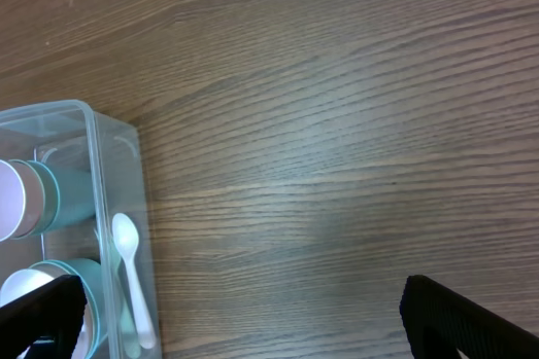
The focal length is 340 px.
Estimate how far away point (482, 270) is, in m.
0.301
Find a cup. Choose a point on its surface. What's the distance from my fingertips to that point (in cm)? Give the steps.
Where the fingertips would meet: at (237, 295), depth ≈ 9.5 cm
Cup: at (1, 195), depth ≈ 29.6 cm
Ahead = object depth − fingertip depth = 29.6 − 9.5 = 20.1 cm
Right of the fingertips ≈ -21.1 cm
Down from the fingertips ≈ -1.4 cm
Straight-line distance = √(ahead² + right² + down²) = √(20.1² + (-21.1)² + (-1.4)²) = 29.2 cm
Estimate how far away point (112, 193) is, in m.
0.332
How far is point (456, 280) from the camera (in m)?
0.307
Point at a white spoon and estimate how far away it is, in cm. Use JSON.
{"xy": [125, 231], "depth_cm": 37.9}
